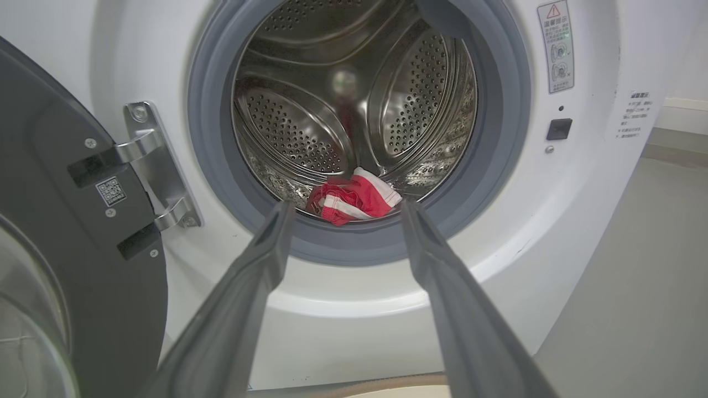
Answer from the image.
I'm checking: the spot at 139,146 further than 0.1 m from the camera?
Yes
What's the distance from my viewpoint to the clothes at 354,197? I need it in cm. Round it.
42
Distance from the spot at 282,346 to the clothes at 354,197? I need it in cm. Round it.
26
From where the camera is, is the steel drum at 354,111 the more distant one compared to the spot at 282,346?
Yes
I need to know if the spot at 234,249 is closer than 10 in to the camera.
No
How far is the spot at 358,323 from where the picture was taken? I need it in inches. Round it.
16
